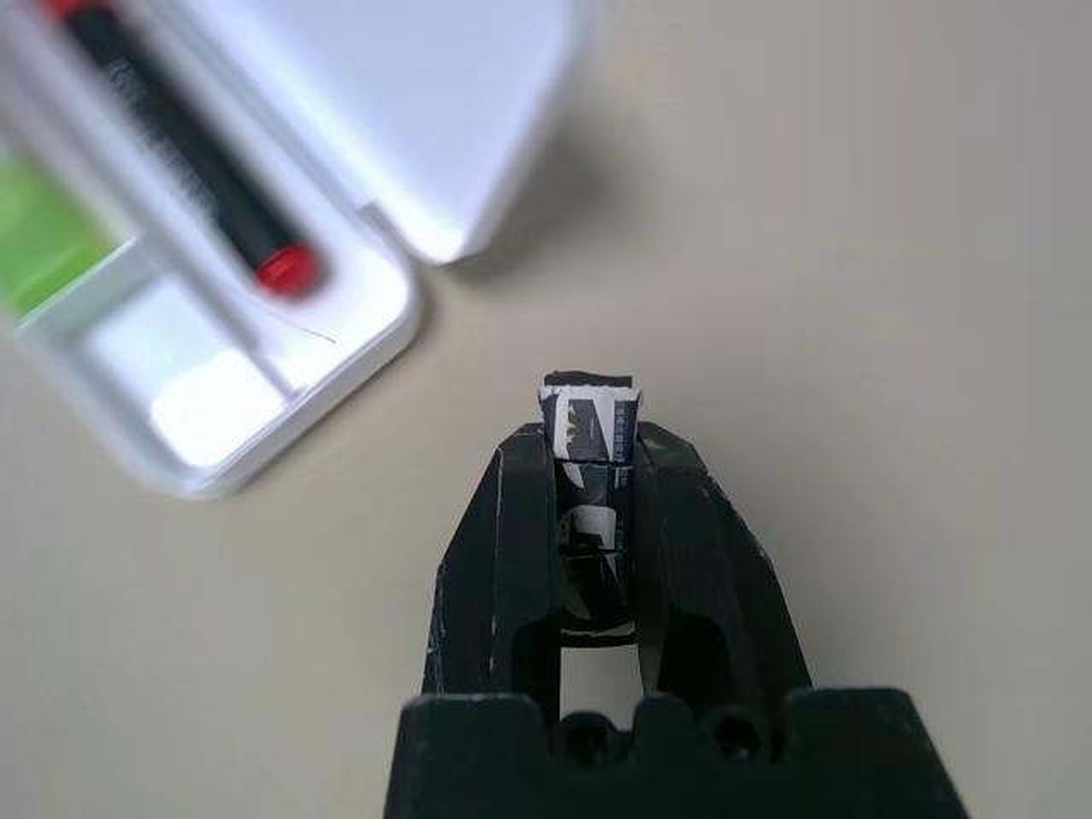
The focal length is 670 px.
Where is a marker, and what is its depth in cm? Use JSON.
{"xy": [217, 188], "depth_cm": 17.9}
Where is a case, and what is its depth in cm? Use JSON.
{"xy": [393, 123], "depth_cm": 17.0}
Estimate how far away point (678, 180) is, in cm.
20.9
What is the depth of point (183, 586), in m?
0.17
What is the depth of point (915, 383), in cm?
20.5
